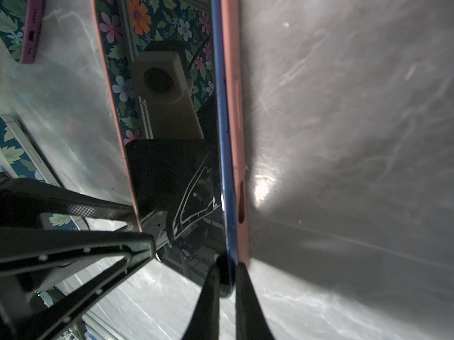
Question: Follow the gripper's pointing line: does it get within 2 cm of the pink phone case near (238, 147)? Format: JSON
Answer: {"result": false}

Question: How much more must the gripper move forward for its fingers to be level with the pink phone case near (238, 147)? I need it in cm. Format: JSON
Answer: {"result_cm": 1.4}

